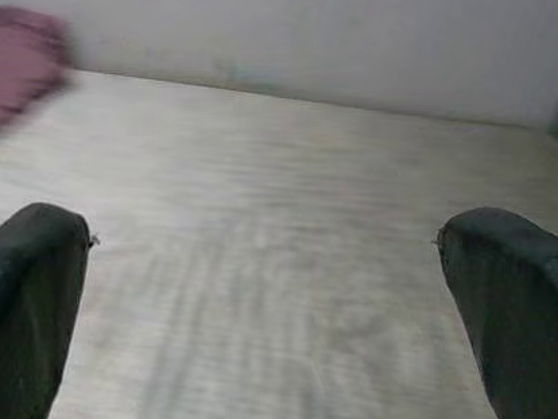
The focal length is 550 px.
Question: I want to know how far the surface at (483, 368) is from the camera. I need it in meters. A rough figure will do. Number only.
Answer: 0.10

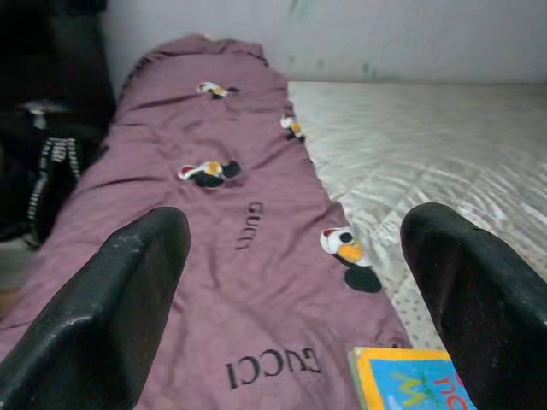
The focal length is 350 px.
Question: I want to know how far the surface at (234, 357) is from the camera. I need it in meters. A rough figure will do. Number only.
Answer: 0.32

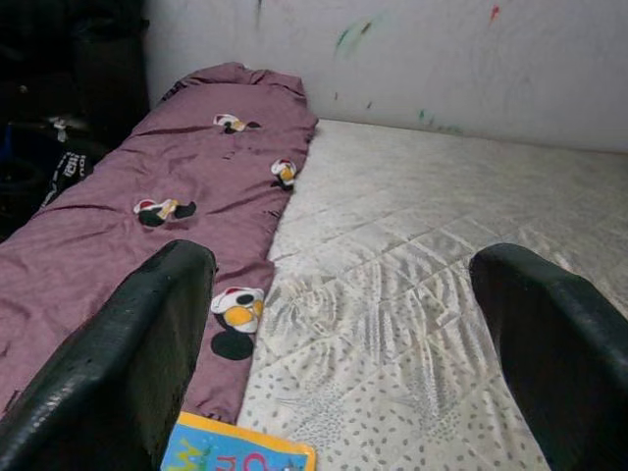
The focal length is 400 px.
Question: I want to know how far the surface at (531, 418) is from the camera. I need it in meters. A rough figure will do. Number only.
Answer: 0.08

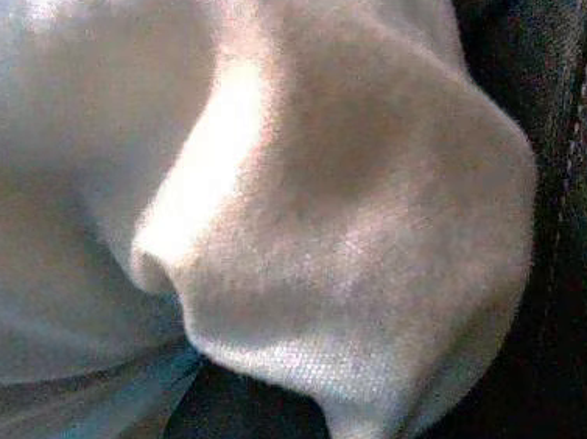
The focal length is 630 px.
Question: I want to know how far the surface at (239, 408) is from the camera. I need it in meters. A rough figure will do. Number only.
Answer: 0.06

